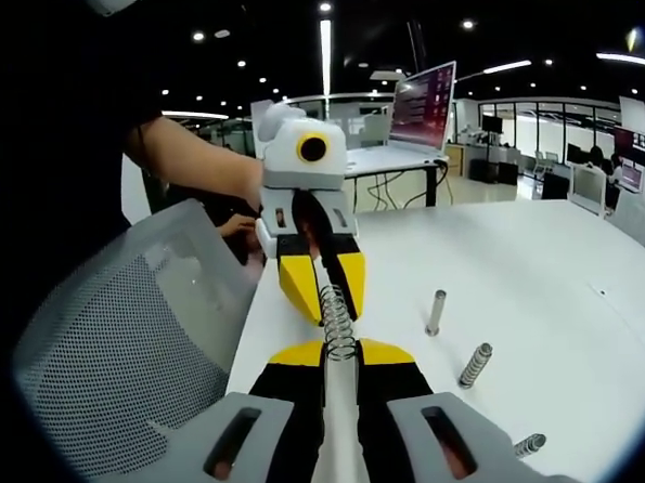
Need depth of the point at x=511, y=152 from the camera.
It's roughly 347 cm from the lens.
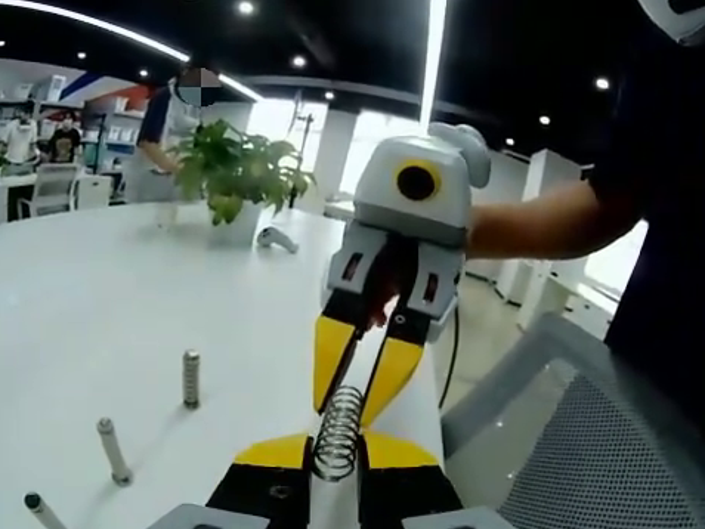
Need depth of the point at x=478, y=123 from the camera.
It's roughly 451 cm from the lens.
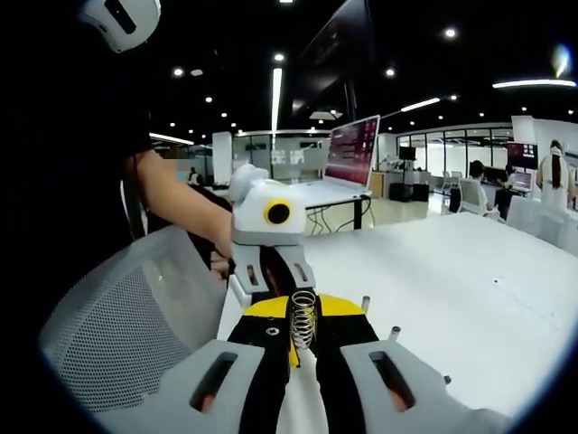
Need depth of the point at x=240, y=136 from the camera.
It's roughly 516 cm from the lens.
